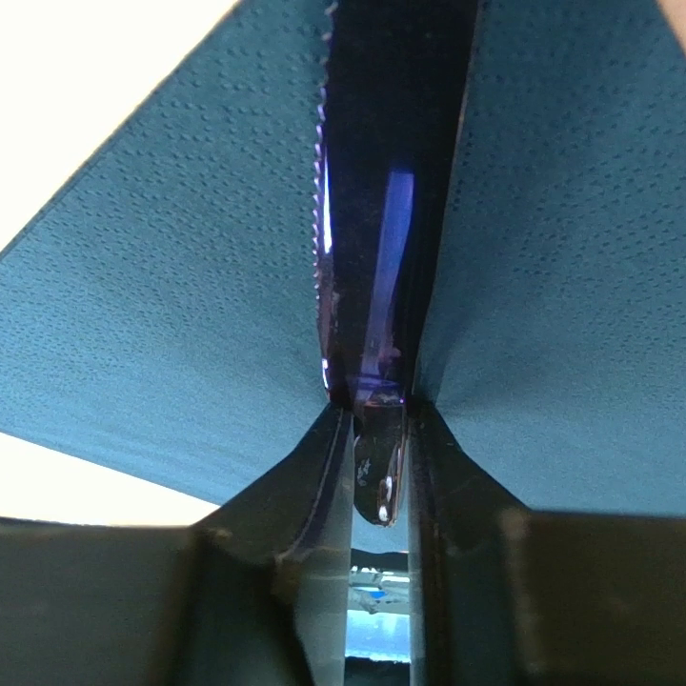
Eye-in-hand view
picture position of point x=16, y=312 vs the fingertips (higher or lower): Higher
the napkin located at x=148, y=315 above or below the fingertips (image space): Above
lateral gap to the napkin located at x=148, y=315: Left by 45 millimetres
